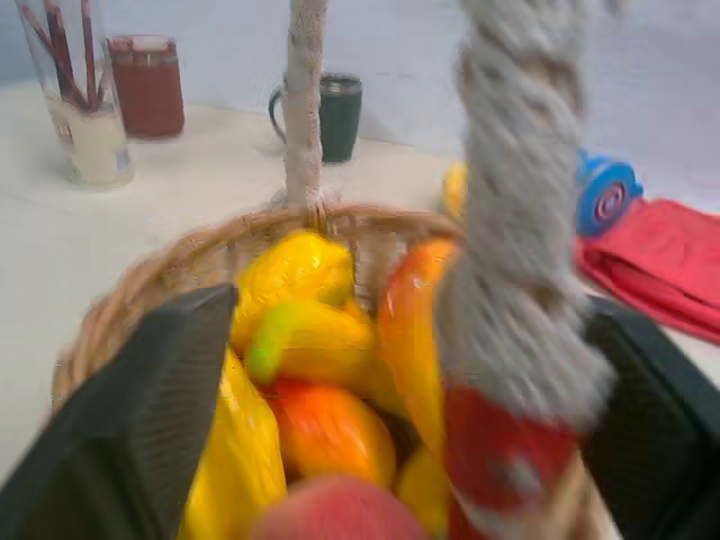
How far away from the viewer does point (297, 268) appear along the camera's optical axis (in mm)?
211

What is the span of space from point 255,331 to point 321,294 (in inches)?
1.62

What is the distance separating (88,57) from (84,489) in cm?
45.6

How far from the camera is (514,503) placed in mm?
70

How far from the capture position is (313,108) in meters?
0.205

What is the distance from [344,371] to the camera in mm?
190

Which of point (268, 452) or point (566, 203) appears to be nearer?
point (566, 203)

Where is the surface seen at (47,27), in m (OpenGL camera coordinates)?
(-0.262, 0.207, -0.377)

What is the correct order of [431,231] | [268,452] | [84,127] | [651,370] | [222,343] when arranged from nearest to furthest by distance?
1. [651,370]
2. [222,343]
3. [268,452]
4. [431,231]
5. [84,127]

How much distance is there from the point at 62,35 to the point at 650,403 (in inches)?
19.22

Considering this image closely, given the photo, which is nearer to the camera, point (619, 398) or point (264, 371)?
point (619, 398)

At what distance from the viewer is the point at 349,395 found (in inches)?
7.52

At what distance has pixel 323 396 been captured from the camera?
0.189 m

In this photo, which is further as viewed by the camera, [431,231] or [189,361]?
[431,231]

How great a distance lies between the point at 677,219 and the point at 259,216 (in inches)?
17.00

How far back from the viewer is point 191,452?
0.078 m

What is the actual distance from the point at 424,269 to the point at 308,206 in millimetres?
76

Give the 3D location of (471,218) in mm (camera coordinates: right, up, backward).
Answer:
(19, 8, -71)

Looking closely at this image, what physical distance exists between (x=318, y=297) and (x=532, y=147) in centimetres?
15.7

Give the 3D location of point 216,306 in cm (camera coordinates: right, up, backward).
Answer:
(-2.8, -0.8, -9.1)

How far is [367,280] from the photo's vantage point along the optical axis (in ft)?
0.804

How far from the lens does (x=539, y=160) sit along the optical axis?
0.065 metres

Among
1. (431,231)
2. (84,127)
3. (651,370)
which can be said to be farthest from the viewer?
(84,127)
